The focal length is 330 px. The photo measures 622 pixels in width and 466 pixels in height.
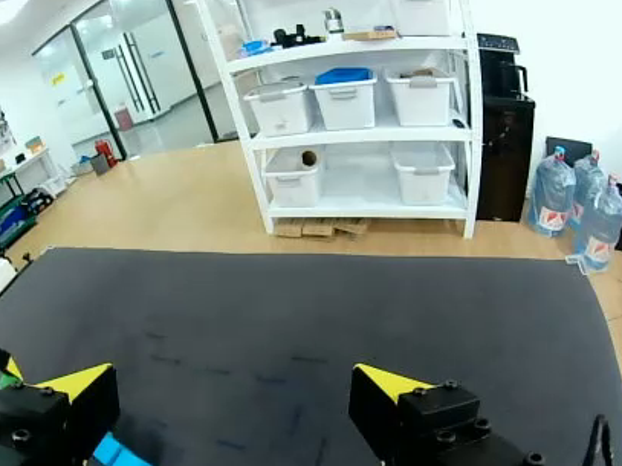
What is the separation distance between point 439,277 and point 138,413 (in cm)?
41.7

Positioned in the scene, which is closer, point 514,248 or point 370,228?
point 514,248

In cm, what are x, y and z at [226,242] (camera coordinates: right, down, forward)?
(-49.2, 5.2, 185.5)

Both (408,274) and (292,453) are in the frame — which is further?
(408,274)

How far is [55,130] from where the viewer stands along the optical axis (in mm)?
3576

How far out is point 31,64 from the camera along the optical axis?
2.904m

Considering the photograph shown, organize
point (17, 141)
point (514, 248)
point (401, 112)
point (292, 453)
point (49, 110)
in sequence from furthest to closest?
point (49, 110)
point (17, 141)
point (514, 248)
point (401, 112)
point (292, 453)

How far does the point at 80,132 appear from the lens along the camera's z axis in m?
3.744

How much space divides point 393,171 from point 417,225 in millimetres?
347

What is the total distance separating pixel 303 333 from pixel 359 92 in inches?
47.13

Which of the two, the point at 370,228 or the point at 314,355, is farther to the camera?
the point at 370,228

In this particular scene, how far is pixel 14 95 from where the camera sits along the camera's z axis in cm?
279.1

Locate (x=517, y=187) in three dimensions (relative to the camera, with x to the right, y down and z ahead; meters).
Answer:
(1.116, -0.258, 1.460)

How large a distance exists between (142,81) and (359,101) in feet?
10.402

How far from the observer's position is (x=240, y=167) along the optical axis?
278.2cm

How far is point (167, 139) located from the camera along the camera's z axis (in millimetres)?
3656

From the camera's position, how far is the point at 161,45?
2921mm

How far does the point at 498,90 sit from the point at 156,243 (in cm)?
223.3

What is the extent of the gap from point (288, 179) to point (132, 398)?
1.396m

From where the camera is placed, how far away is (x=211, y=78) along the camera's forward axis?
10.141ft

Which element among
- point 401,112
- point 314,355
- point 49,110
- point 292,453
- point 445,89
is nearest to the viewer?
point 292,453

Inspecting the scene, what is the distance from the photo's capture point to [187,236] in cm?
199.6

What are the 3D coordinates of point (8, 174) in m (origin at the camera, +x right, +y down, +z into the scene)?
(-3.958, -0.912, 2.865)
